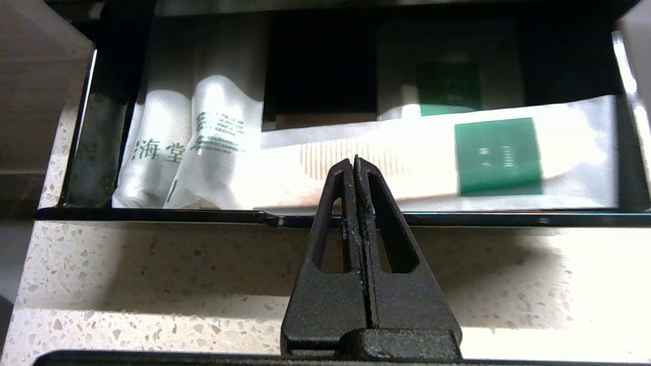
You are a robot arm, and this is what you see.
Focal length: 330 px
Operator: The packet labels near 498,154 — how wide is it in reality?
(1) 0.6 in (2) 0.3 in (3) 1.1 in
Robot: 3
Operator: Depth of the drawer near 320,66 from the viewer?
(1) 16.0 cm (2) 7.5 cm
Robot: 1
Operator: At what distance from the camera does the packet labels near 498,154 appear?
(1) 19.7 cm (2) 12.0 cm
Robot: 2
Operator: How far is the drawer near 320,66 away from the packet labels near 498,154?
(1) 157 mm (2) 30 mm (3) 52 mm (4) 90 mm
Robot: 4
